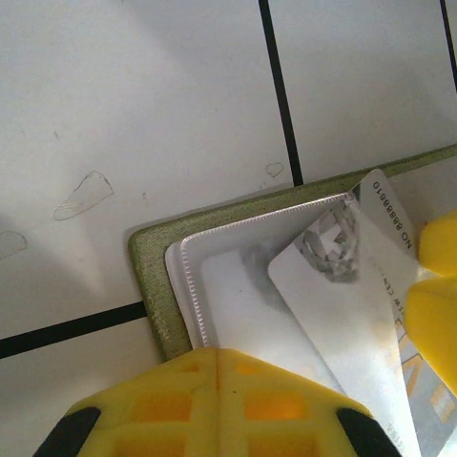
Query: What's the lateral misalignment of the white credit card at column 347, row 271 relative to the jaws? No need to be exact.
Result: 4 centimeters to the right
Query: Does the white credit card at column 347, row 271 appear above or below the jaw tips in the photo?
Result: above
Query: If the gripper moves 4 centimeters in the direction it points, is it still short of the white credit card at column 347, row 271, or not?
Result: no
